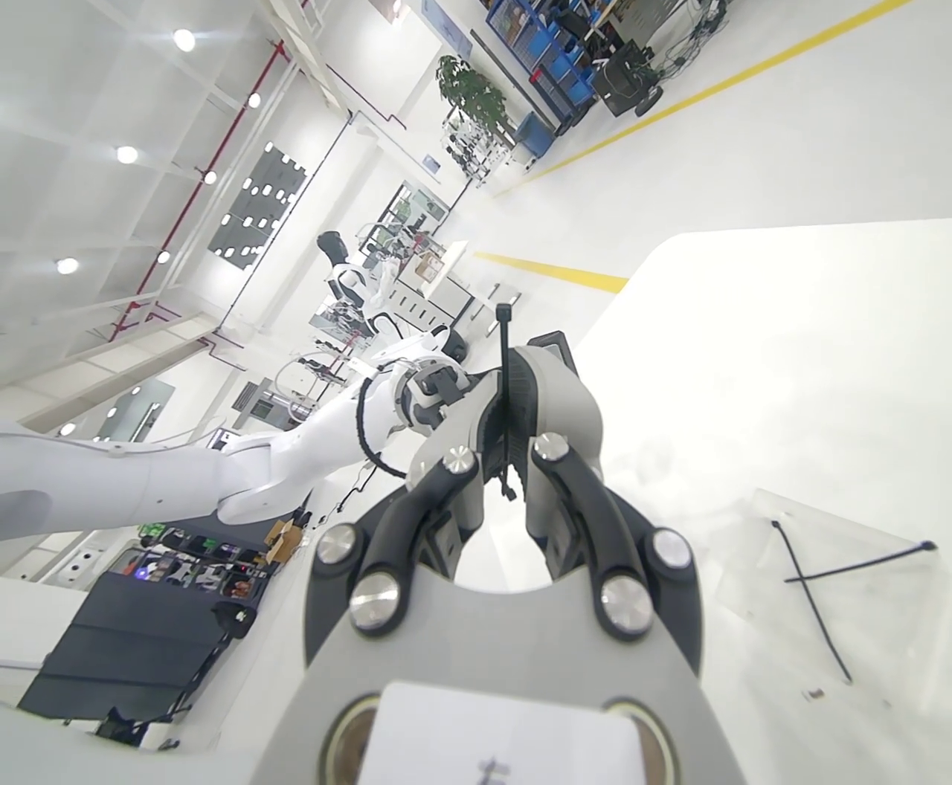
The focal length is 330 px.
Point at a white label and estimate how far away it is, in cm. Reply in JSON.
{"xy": [431, 734], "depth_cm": 4.4}
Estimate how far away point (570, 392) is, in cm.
11.0
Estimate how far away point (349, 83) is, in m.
5.293
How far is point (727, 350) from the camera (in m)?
0.391
